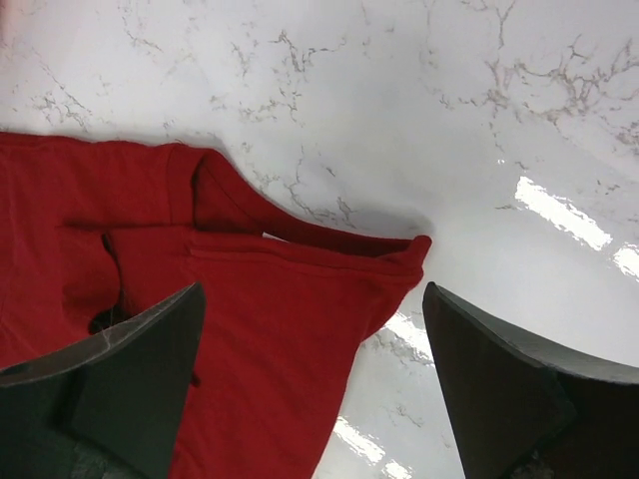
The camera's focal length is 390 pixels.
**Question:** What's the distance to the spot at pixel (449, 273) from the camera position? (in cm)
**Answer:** 21.0 centimetres

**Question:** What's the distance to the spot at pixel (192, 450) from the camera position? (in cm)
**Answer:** 30.4 centimetres

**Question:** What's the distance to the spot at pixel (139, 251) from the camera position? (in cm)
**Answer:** 26.9 centimetres

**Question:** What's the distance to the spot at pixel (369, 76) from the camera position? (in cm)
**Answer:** 20.2 centimetres

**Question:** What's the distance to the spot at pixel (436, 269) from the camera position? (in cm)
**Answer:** 21.3 centimetres

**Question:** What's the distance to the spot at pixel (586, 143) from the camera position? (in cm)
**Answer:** 17.6 centimetres

